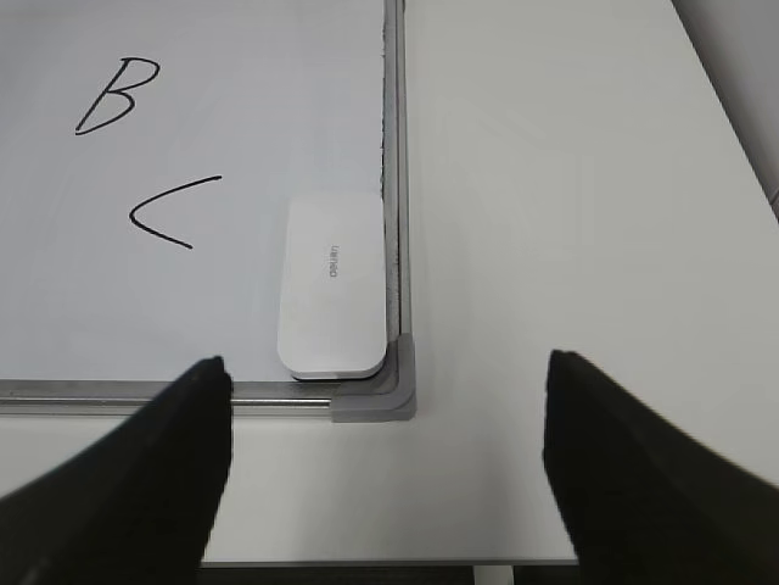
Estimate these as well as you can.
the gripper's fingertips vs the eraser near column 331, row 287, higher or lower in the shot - lower
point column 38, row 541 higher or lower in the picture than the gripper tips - lower
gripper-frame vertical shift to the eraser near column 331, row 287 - down: 8 cm
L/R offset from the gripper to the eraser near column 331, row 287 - left: 3 cm
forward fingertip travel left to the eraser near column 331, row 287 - 22 cm
